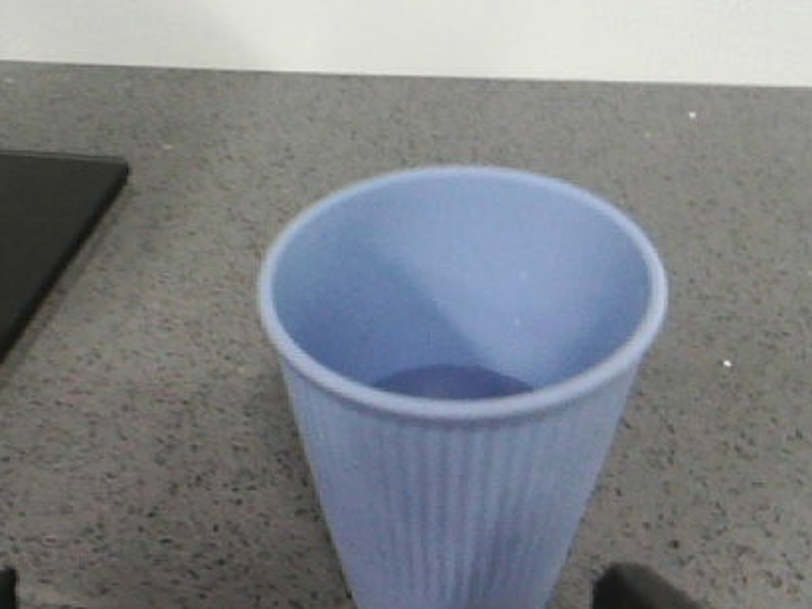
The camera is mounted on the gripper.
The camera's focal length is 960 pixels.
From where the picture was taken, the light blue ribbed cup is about 24.9cm away.
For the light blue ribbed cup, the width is 7.5cm.
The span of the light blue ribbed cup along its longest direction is 10.7cm.
